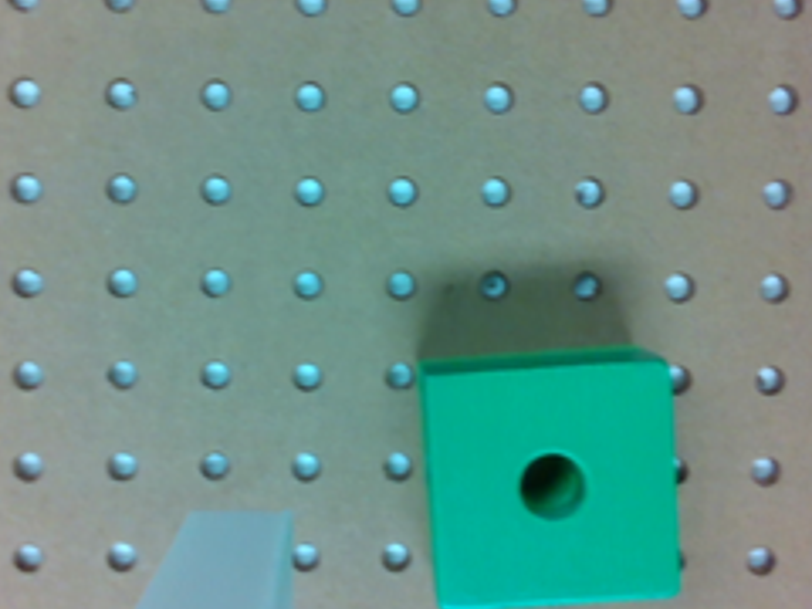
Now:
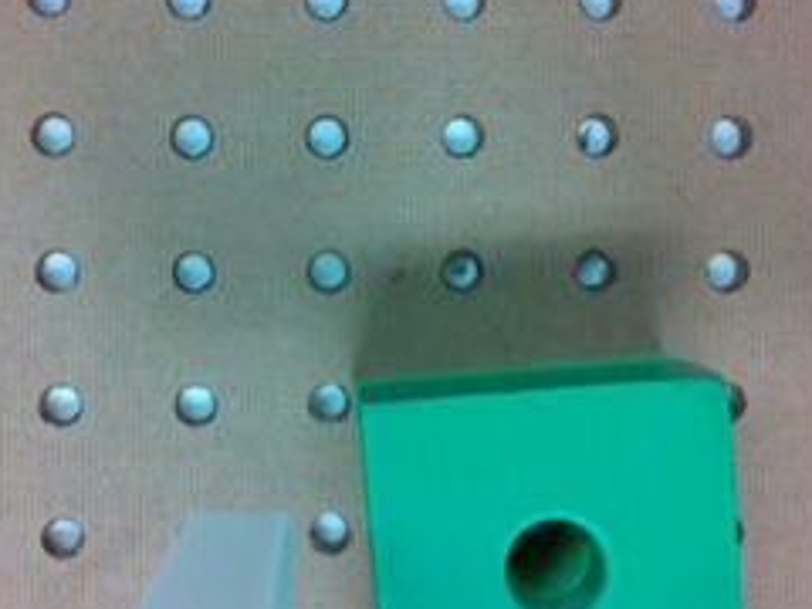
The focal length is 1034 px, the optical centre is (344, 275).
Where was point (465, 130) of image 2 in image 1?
[497, 187]
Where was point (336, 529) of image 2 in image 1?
[402, 464]
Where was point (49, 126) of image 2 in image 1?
[210, 183]
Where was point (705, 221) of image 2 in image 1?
[665, 253]
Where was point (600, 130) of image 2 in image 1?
[592, 189]
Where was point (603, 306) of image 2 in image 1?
[592, 311]
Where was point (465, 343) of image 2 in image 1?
[495, 336]
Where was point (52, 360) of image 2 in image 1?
[212, 344]
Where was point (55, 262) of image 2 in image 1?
[213, 276]
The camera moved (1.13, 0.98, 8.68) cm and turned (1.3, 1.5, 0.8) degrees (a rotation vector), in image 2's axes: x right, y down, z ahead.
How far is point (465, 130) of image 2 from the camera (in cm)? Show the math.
Same point in image 1: (497, 187)
Lens distortion: small
Corrected for the turn = (497, 187) rotated by (-1.3, -1.5, -0.8) degrees = (468, 209)
Disparity in y = 209 - 130 = 79 px
Pixels from centre = 209 - 275 = -66 px
Depth = (focal length * move down - pixels from centre * move ahead) / disparity = (1034 * 0.98 - (-66) * 8.68) / 79 = (1013.32 - (-572.88)) / 79 = 1586.2 / 79 = 20.1 cm
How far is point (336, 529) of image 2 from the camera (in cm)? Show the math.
Same point in image 1: (402, 464)
Lens distortion: small
Corrected for the turn = (402, 464) rotated by (-1.3, -1.5, -0.8) degrees = (378, 487)
Disparity in x = 378 - 336 = 42 px
Pixels from centre = 378 - 344 = 34 px
Depth = (focal length * move right - pixels from centre * move ahead) / disparity = (1034 * 1.13 - 34 * 8.68) / 42 = (1168.42 - 295.12) / 42 = 873.3 / 42 = 20.8 cm
